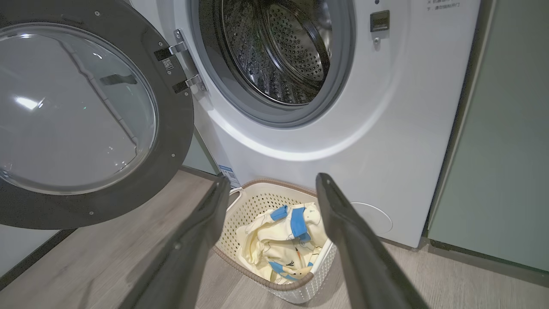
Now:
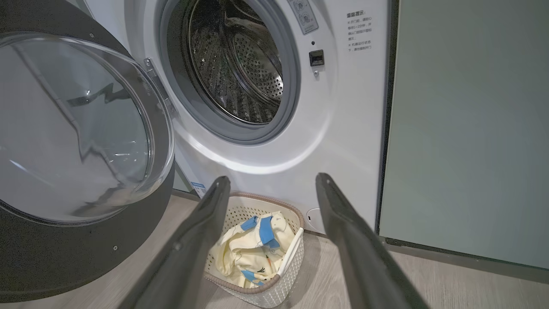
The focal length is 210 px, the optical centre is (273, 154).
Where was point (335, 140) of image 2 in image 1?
[391, 125]
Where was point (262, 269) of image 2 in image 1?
[291, 263]
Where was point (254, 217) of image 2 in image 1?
[285, 206]
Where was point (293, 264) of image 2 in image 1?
[326, 261]
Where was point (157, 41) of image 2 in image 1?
[188, 10]
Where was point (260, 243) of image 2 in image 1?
[292, 236]
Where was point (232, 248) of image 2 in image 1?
[261, 238]
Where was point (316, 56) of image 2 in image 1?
[380, 19]
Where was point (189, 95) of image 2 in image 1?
[221, 71]
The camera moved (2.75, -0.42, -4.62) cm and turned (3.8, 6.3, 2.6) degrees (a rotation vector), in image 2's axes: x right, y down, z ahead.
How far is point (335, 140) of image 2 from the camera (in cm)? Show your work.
Match in image 1: (391, 125)
Lens distortion: small
With the camera's turn undone = (391, 125) rotated by (-3.8, -6.3, -2.6) degrees = (361, 136)
Shift in x = 361 - 335 = 26 px
Pixels from centre = 361 - 273 = 88 px
Depth = (focal length * move right - pixels from centre * move ahead) / shift = (210 * 2.75 - 88 * (-4.62)) / 26 = (577.5 - (-406.56)) / 26 = 984.06 / 26 = 37.8 cm
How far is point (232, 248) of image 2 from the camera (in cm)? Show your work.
Match in image 1: (261, 238)
Lens distortion: small
With the camera's turn undone = (261, 238) rotated by (-3.8, -6.3, -2.6) degrees = (241, 257)
Shift in x = 241 - 232 = 9 px, too small to triangulate
Depth by eye ~ 47.5 cm
